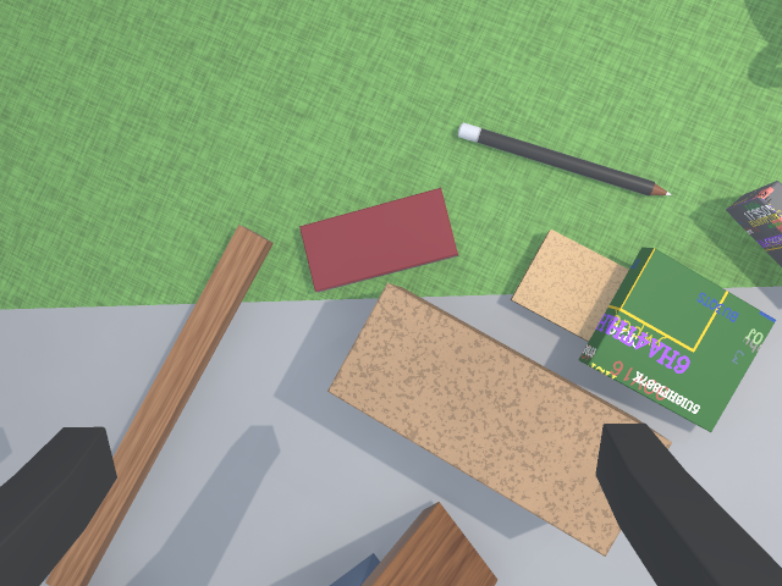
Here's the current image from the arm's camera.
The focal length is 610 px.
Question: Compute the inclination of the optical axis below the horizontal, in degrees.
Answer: 82

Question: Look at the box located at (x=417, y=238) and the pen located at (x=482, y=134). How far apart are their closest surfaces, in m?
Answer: 0.030

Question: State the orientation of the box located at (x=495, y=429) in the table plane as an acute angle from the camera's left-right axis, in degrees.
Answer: 29

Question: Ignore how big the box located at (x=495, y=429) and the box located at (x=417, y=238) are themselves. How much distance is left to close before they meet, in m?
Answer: 0.009

